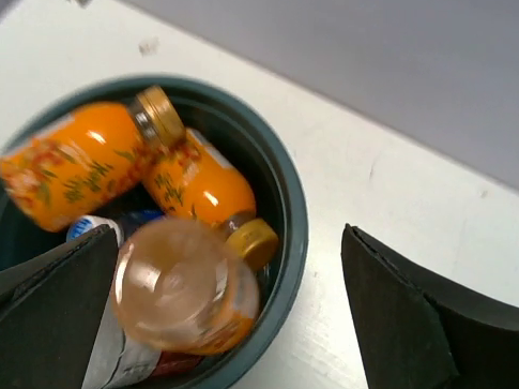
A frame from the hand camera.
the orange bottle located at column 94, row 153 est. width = 6.2 centimeters
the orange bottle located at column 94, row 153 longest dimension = 11.7 centimeters
